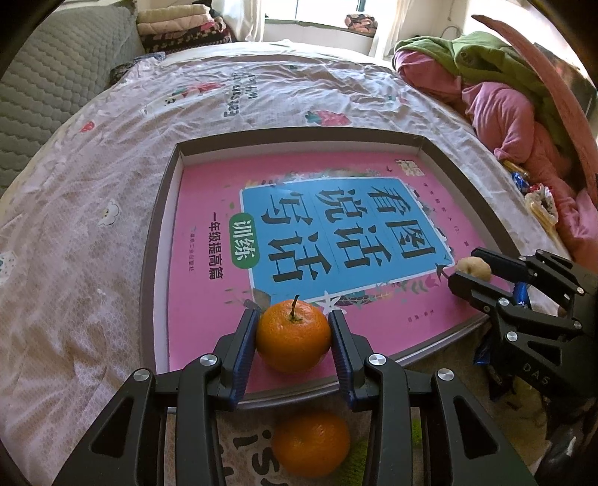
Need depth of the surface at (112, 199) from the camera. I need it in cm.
17.2 cm.
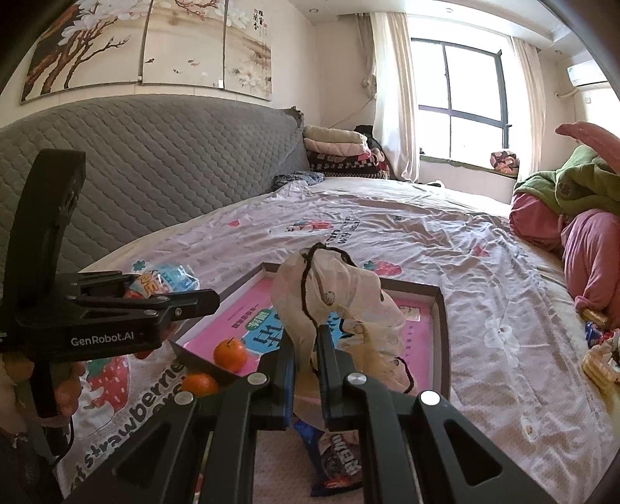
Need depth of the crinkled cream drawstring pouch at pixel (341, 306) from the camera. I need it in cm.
11.9 cm.
